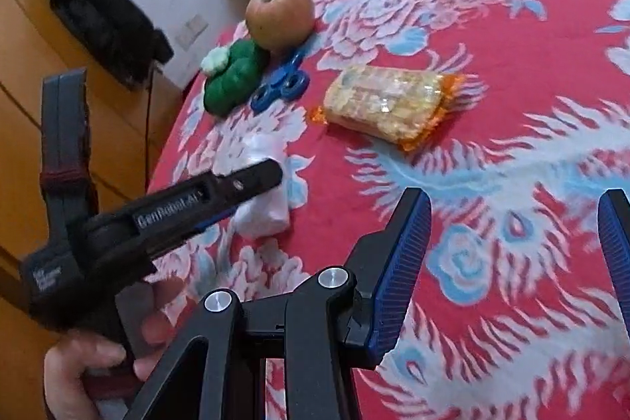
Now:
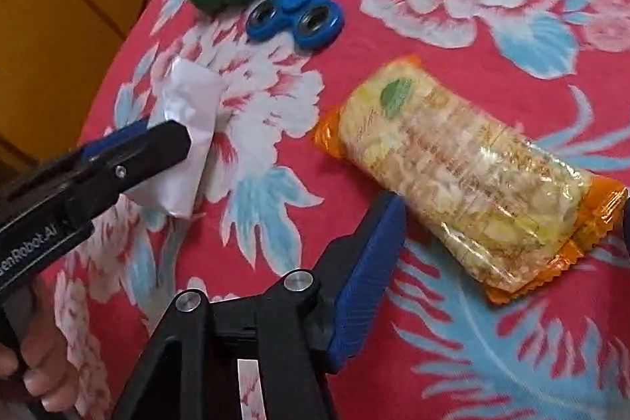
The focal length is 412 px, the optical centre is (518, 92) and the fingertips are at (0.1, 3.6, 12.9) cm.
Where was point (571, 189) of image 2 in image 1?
[434, 83]
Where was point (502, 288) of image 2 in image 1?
[408, 137]
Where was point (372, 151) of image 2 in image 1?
[340, 104]
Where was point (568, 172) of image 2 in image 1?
[432, 76]
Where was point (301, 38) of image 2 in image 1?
[287, 94]
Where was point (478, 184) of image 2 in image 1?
[390, 95]
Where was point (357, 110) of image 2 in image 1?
[330, 93]
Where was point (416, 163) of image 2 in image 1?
[360, 99]
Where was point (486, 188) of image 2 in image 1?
[393, 96]
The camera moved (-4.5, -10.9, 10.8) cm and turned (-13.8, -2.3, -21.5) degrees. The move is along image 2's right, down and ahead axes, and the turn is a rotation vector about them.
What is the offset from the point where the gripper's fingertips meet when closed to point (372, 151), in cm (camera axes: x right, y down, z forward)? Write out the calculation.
Same point in image 1: (340, 104)
Lens distortion: small
Without the rotation = (340, 104) rotated by (13.8, 2.3, 21.5) degrees = (379, -59)
Disparity in y = -59 - 151 = -210 px
Pixels from centre = -59 - 92 = -151 px
Depth = (focal length * move down - pixels from centre * move ahead) / disparity = (412 * (-10.9) - (-151) * 10.8) / (-210) = (-4490.8 - (-1630.8)) / (-210) = -2860 / (-210) = 13.6 cm
Right of the camera ≈ -5.1 cm
Down from the camera ≈ 2.0 cm
Offset = (right, down, depth) - fingertips = (-5.1, 2.0, 13.6) - (0.1, 3.6, 12.9) = (-5.2, -1.6, 0.7) cm
Between the fingers? no
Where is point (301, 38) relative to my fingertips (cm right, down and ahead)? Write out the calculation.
Same point in image 1: (287, 94)
Lens distortion: too large to triangulate
Estimated depth ≈ 18.0 cm
Right of the camera ≈ -10.6 cm
Down from the camera ≈ -2.6 cm
Offset = (right, down, depth) - fingertips = (-10.6, -2.6, 18.0) - (0.1, 3.6, 12.9) = (-10.7, -6.2, 5.1) cm
Between the fingers? no
